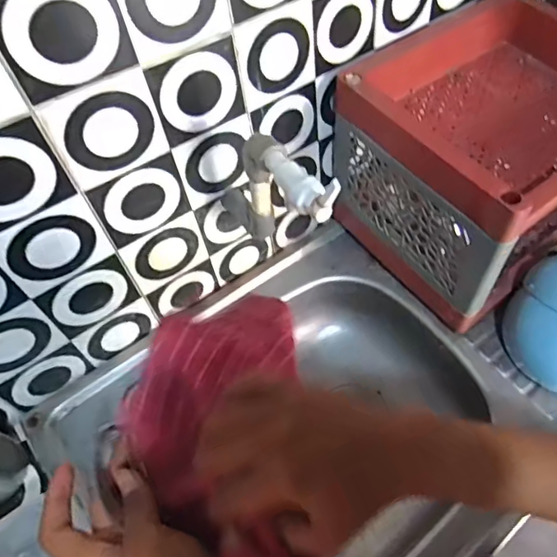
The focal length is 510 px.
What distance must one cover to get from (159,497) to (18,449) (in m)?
0.430

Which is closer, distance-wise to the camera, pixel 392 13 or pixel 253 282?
pixel 392 13

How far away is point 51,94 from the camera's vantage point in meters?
0.460

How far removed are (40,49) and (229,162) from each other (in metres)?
0.240

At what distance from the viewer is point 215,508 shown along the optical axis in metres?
0.315

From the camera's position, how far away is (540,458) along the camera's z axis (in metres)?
0.318

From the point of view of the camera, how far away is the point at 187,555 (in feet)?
1.017

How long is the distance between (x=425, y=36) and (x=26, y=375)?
73.3 centimetres

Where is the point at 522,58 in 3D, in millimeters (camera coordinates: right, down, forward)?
(371, -335, 717)

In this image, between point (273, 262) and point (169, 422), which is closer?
point (169, 422)

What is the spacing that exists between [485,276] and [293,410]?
14.46 inches

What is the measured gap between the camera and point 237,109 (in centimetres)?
58.9

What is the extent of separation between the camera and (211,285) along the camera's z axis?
2.607 feet

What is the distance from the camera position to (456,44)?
2.444 ft

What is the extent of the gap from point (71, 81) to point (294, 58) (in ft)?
0.803

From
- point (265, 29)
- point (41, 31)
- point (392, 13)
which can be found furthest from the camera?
point (392, 13)

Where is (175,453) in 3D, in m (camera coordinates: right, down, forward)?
(-0.066, 0.118, 0.359)

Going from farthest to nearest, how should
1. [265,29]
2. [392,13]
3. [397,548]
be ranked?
1. [397,548]
2. [392,13]
3. [265,29]

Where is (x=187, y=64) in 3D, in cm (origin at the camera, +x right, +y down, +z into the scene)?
(-8.7, -21.3, 52.0)

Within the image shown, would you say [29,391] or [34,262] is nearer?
[34,262]

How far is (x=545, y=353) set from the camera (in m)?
0.653

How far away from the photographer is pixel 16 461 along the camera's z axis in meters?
0.689

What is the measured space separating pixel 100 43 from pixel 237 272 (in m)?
0.411
